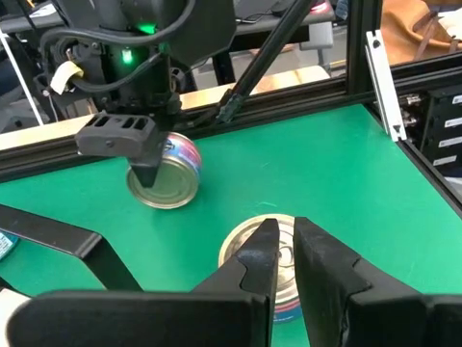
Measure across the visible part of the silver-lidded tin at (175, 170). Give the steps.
True size ≈ 8.8 cm
Edges: (141, 202), (197, 151)
Size in the image = sqrt((197 - 141)^2 + (202 - 151)^2) = 76 px
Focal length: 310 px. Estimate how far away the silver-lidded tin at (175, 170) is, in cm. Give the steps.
Distance from the camera = focal length * true size / size in the image = 310 * 8.8 / 76 = 35.9 cm
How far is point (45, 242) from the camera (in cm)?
11.4
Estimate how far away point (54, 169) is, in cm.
47.2
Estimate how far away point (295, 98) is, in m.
0.501
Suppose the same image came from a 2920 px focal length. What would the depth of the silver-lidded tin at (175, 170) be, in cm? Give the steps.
Distance from the camera = focal length * true size / size in the image = 2920 * 8.8 / 76 = 338.1 cm
